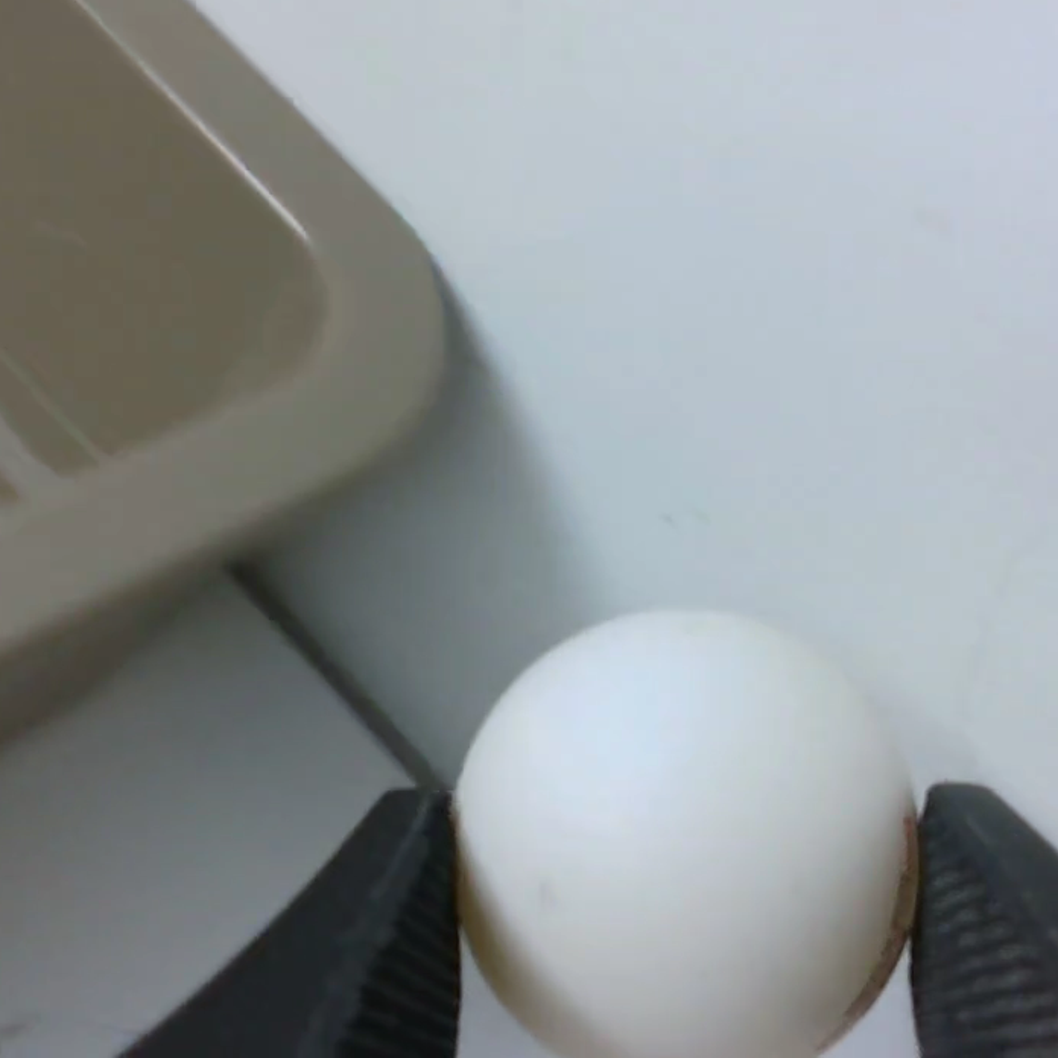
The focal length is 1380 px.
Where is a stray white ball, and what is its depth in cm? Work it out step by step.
Position in the image: (687, 789)
Opposite edges: (458, 835), (912, 835)
Size in the image = 912 - 458 = 454 px
True size ≈ 3.5 cm
Depth = focal length · true size / size in the image = 1380 · 3.5 / 454 = 10.6 cm
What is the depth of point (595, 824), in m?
0.099
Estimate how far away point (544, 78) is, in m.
0.147
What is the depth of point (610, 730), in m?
0.102
